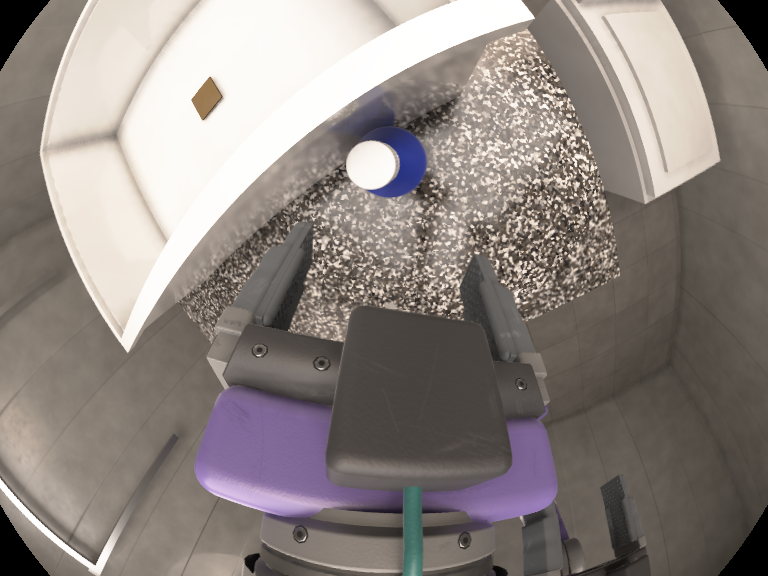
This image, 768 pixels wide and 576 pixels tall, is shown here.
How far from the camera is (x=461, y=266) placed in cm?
36.2

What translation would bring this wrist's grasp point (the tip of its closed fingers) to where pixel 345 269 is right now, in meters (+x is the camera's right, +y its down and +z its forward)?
(-0.062, -0.009, 0.238)

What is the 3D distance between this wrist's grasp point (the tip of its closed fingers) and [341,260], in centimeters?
24.2

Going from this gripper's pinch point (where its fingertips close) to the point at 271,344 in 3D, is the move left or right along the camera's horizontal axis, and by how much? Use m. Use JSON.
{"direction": "left", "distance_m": 0.036}

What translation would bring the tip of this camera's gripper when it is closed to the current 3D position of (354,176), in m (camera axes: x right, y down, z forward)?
(-0.023, -0.052, 0.000)

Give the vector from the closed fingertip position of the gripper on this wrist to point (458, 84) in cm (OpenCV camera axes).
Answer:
(6.6, -17.4, 3.6)

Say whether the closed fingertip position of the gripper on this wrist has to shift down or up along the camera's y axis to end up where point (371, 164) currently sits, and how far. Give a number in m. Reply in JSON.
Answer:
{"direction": "up", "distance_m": 0.057}

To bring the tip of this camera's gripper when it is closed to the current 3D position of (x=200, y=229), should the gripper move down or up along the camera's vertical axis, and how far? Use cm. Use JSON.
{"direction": "up", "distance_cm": 2.0}

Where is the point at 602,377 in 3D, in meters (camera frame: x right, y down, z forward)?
(1.658, 0.679, 1.456)

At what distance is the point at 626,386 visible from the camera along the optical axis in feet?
4.804

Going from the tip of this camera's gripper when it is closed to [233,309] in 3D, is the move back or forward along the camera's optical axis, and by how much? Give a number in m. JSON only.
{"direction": "back", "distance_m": 0.073}

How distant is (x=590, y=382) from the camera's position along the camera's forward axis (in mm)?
1493

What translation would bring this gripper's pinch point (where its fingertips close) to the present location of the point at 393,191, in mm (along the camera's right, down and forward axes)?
(3, -62, 56)

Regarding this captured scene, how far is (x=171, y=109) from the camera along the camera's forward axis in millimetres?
270

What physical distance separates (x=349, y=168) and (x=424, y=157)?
0.087 metres

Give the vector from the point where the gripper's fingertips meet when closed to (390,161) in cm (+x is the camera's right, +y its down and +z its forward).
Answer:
(-0.1, -5.8, -0.8)

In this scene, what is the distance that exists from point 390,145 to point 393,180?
0.088 feet

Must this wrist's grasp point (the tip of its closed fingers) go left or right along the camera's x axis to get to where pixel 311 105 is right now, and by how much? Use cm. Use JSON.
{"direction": "left", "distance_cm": 3.9}

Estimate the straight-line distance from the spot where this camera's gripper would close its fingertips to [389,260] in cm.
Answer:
22.0
